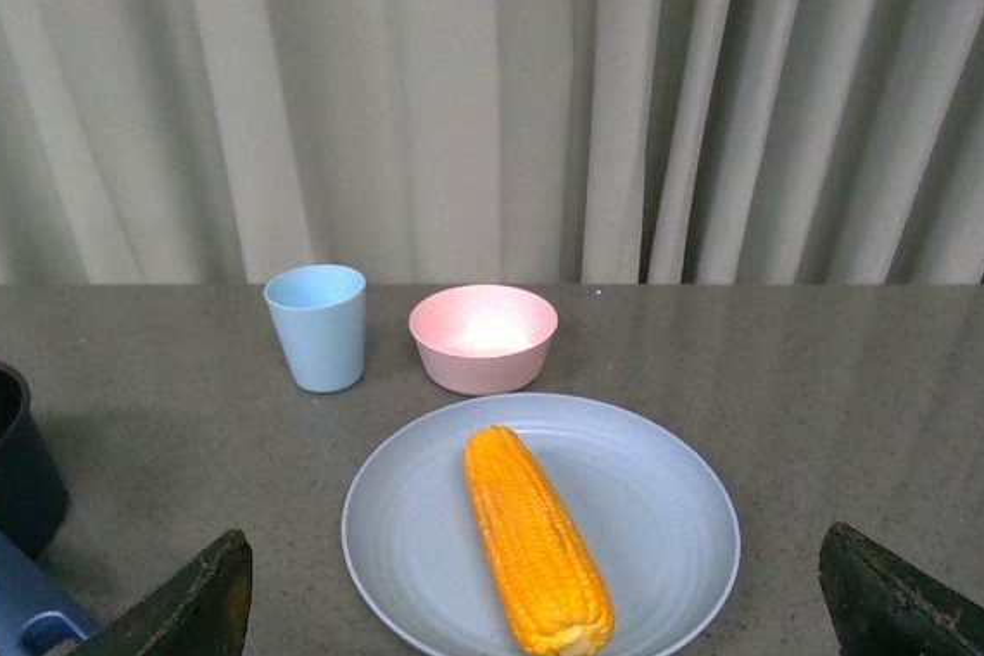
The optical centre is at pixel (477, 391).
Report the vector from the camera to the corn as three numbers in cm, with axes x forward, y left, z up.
(33.1, -3.8, -10.0)
